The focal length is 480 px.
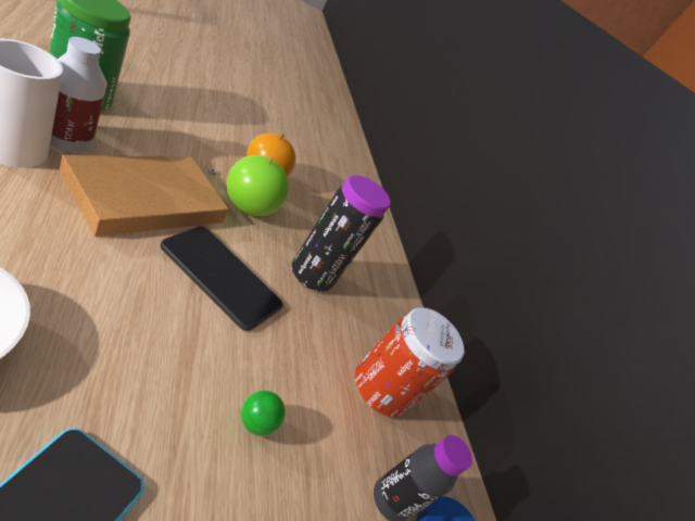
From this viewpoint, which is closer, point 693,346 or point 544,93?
point 693,346

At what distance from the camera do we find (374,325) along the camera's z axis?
2.065 ft

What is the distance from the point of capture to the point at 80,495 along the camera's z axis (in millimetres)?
332

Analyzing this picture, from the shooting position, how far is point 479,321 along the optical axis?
606 millimetres

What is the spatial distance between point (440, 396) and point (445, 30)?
0.65 meters

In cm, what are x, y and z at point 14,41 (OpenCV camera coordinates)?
(-33.2, -21.8, 47.7)

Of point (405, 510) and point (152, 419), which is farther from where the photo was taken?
point (405, 510)

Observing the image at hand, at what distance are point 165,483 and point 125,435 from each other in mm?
50

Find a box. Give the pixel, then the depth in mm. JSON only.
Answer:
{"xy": [140, 192], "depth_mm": 543}

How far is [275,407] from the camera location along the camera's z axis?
0.42 metres

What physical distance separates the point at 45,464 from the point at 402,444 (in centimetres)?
33.0

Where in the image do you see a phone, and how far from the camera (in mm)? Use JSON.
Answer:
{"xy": [223, 277], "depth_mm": 541}

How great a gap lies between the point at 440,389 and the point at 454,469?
0.704 feet

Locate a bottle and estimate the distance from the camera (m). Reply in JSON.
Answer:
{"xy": [421, 478], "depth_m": 0.408}

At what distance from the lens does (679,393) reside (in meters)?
0.39

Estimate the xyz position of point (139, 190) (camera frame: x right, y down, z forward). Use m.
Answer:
(-0.237, -0.080, 0.545)

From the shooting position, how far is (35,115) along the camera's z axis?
0.48 metres

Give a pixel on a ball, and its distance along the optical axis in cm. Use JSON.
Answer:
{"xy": [263, 413], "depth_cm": 41.5}

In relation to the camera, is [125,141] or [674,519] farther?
[125,141]

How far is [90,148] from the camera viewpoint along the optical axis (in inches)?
23.17

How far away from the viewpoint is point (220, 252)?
56.7 centimetres
